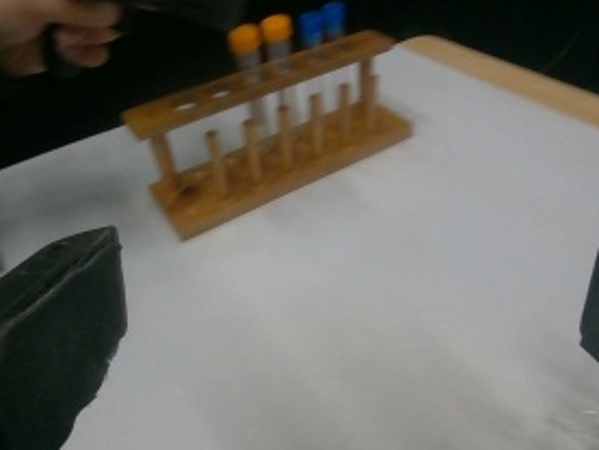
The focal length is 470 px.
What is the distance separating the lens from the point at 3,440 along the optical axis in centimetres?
5.8

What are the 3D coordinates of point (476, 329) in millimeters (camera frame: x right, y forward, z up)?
(108, 286, -64)

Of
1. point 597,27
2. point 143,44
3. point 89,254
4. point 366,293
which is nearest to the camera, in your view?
point 89,254

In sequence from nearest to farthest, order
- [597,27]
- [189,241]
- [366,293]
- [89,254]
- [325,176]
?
1. [89,254]
2. [366,293]
3. [189,241]
4. [325,176]
5. [597,27]

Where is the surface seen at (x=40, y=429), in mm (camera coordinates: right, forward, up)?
(-36, 65, -28)

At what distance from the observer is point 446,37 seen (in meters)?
1.54

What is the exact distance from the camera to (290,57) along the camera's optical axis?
381 millimetres

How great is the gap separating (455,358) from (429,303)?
4.1 cm

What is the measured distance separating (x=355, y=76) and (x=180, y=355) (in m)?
0.40

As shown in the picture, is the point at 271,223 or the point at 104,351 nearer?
the point at 104,351

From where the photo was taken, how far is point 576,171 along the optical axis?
0.39 metres

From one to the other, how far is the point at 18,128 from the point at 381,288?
1.12m

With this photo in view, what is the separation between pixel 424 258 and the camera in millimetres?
333

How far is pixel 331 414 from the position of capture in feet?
0.83

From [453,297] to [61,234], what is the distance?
0.997 feet

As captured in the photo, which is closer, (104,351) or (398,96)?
(104,351)

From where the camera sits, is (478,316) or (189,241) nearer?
(478,316)

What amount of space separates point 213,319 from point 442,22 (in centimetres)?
149.8

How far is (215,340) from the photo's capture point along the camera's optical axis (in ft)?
0.97

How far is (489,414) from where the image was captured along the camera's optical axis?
0.25 meters

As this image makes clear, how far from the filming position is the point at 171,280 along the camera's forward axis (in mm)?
336

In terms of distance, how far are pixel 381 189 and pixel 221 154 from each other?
0.446 feet

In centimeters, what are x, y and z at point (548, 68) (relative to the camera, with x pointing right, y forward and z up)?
(77.7, 144.4, 49.0)
